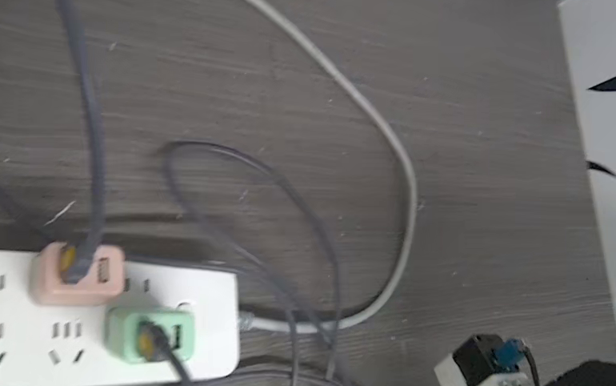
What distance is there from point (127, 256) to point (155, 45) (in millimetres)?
162

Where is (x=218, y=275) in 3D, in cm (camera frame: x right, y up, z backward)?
(-6.3, -5.3, -35.8)

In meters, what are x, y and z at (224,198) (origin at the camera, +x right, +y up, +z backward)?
(-0.066, -0.005, -0.411)

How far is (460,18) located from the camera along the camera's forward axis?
0.67 meters

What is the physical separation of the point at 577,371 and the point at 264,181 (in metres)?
0.25

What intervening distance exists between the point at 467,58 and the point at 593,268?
0.968ft

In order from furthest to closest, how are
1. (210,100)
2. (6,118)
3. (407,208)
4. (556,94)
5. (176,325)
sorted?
(556,94) > (407,208) > (210,100) > (6,118) > (176,325)

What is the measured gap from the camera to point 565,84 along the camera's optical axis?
2.575 ft

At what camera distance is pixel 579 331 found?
26.04 inches

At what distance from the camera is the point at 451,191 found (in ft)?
1.91

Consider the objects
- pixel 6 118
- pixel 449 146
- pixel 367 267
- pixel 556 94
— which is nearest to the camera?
pixel 6 118

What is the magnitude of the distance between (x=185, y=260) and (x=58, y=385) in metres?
0.12

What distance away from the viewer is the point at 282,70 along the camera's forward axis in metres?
0.48

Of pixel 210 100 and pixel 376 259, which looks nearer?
pixel 210 100

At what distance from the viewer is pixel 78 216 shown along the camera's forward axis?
1.106 feet

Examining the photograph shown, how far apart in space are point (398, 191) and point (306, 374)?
197 mm

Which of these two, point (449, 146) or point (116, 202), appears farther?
point (449, 146)

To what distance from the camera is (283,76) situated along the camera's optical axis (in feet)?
1.58

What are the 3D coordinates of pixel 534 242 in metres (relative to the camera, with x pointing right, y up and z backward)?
(0.255, -0.057, -0.650)

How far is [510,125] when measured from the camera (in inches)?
26.76

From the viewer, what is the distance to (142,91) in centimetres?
39.2

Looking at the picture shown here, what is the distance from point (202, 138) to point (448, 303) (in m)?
0.29

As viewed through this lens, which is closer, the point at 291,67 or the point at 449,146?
the point at 291,67
